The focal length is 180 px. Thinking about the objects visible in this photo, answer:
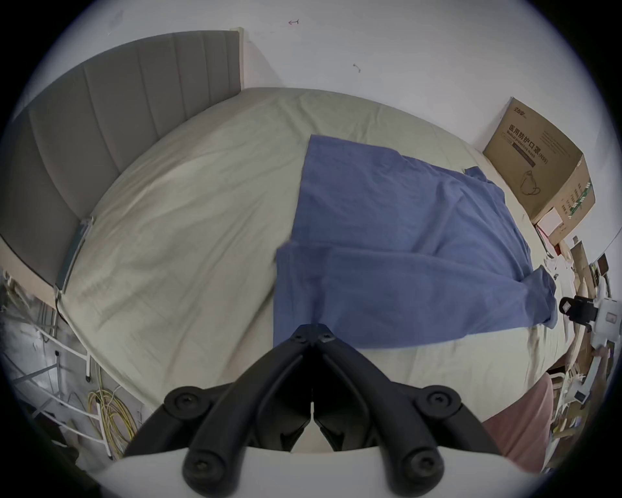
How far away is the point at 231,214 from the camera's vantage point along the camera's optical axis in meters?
0.219

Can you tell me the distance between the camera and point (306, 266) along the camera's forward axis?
189 mm

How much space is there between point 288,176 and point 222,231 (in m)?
0.131

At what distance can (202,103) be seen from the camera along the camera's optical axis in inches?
18.19

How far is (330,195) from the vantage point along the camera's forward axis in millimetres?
256

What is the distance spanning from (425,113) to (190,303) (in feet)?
3.957

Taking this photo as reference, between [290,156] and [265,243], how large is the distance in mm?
186

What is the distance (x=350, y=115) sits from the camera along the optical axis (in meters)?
0.480

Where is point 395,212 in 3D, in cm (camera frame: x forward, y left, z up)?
(25.6, -12.6, 5.6)

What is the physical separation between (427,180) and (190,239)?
43.4 centimetres

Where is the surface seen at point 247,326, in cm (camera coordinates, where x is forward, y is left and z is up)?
(15.2, 5.8, -6.9)

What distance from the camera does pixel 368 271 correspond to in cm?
19.4

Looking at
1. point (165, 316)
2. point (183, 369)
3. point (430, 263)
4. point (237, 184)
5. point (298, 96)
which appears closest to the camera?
point (183, 369)

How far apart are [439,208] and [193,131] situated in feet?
2.008

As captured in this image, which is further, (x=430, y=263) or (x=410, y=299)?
(x=430, y=263)

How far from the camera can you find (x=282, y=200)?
0.240 meters

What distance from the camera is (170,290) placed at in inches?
6.18

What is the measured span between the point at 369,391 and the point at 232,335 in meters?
0.135

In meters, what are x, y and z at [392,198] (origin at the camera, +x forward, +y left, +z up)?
(0.273, -0.131, 0.083)

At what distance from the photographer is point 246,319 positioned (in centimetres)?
15.5

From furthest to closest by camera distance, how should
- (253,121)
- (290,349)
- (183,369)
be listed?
(253,121)
(183,369)
(290,349)

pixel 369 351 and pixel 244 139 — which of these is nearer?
pixel 369 351
